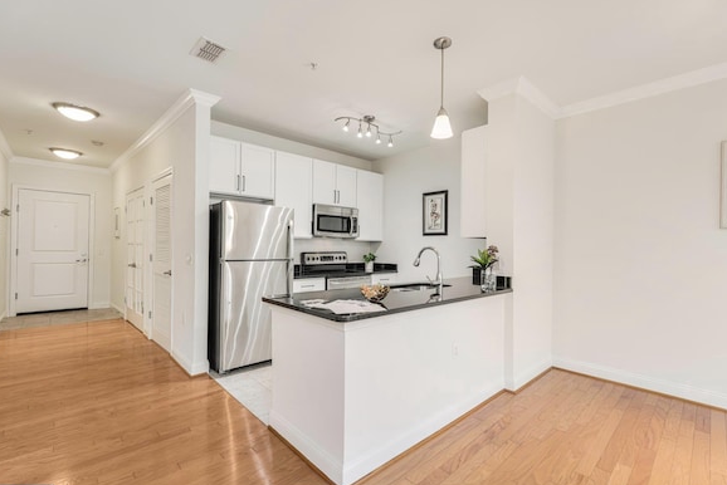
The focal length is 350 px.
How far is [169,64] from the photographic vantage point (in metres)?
2.73

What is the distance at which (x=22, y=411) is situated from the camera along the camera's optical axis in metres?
2.61

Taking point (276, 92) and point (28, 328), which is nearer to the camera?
point (276, 92)

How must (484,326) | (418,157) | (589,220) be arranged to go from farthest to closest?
(418,157)
(589,220)
(484,326)

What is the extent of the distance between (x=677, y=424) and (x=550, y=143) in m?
2.49

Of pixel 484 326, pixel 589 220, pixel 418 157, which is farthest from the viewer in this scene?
pixel 418 157

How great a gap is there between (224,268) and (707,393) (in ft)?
13.5

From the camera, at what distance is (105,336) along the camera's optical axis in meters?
4.69

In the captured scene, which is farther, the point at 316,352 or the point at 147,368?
the point at 147,368

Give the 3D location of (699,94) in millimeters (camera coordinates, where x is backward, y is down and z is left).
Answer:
(-2749, -1166, -2658)

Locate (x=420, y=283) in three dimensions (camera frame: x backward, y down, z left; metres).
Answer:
(-3.17, 0.37, -0.52)

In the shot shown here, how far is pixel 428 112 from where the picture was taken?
3.60 m

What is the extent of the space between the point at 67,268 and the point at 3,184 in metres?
1.70

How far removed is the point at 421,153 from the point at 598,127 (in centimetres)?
209

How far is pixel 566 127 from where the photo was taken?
3.44 m

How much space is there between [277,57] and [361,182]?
2.61 meters

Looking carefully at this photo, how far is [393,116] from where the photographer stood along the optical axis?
12.2 feet

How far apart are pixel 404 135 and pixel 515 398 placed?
3063 mm

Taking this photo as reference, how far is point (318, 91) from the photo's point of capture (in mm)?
3157

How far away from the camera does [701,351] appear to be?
2715 millimetres

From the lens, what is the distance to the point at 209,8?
2.07 meters

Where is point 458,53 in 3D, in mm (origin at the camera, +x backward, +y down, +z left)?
(-2499, -1338, -674)

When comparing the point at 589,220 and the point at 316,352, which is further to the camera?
the point at 589,220
